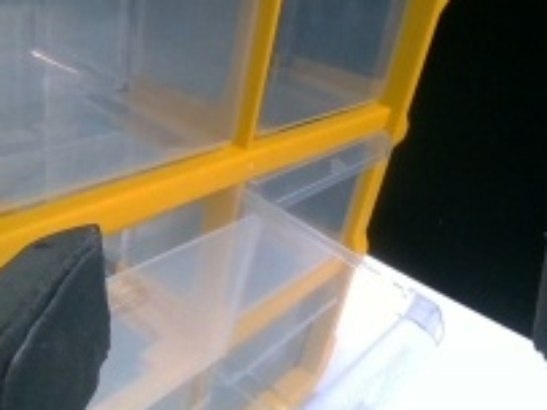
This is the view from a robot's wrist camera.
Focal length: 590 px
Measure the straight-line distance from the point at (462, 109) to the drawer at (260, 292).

Roughly 106 cm.

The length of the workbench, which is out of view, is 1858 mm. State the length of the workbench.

1858 mm

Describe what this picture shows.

A close view of a yellow-framed storage unit with clear plastic drawers, one of them pulled open, with a dark gripper finger at the left edge.

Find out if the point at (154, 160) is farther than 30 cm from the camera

No.

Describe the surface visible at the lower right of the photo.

It is a bright white surface, with a black background beyond it.

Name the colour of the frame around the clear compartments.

The frame is yellow-orange.

